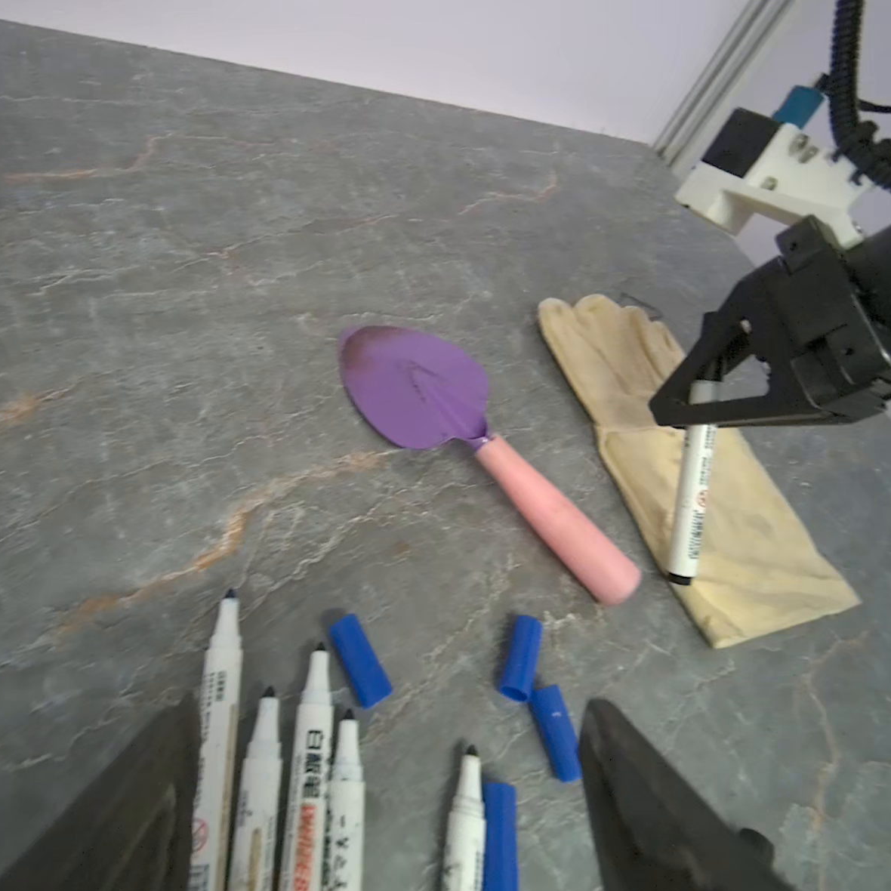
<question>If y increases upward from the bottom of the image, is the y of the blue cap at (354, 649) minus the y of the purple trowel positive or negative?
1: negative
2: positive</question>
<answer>1</answer>
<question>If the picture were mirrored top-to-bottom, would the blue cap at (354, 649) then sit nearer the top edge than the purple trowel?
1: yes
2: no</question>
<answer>1</answer>
